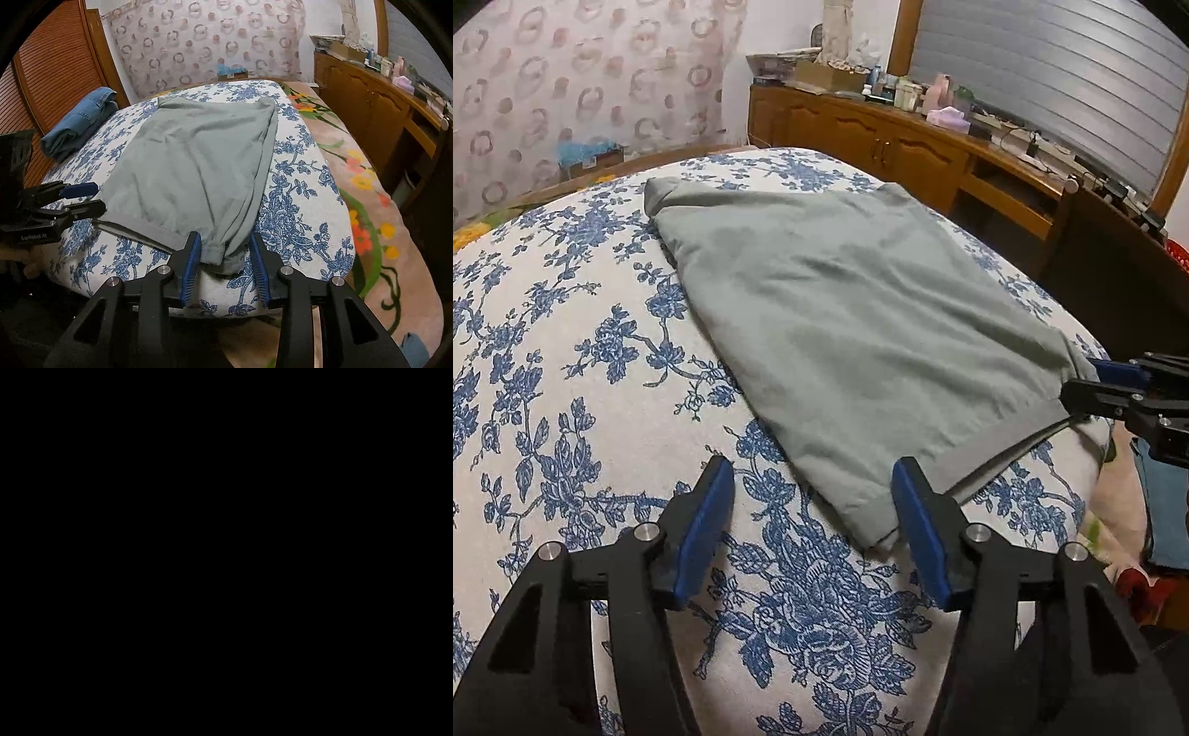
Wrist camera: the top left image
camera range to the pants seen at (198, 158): 189 mm
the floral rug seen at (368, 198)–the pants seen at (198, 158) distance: 513 mm
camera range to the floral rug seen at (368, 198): 404 mm
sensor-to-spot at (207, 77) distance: 1749 mm
